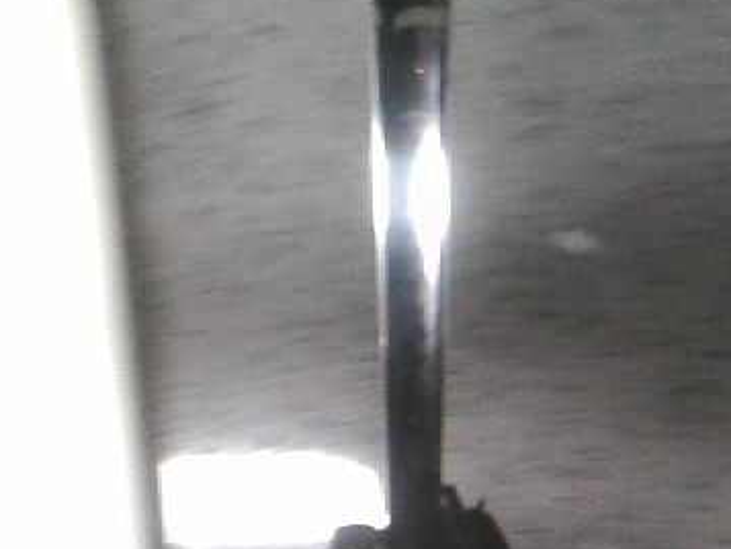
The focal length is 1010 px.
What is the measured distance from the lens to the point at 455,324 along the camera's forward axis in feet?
0.729

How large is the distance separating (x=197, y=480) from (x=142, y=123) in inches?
3.12

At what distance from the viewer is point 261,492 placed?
0.225 meters

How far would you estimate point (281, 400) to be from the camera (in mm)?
224

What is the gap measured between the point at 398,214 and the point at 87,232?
13.0 cm

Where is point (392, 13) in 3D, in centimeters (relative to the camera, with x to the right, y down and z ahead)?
(0.3, -2.5, 9.8)

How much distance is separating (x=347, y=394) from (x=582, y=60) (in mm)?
89

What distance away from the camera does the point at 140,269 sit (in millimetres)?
224

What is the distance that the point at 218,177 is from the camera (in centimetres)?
22.4

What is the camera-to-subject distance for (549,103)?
22.0 centimetres

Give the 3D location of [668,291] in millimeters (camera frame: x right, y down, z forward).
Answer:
(66, 4, 219)

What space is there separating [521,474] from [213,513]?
0.069m

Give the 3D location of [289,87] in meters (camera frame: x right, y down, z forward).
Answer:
(-0.016, -0.041, 0.223)

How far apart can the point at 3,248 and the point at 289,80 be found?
73 millimetres

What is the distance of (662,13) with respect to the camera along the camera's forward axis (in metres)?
0.218

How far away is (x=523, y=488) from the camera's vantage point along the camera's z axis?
0.729 ft

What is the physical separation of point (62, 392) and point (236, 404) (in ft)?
0.125

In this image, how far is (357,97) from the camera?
222 millimetres
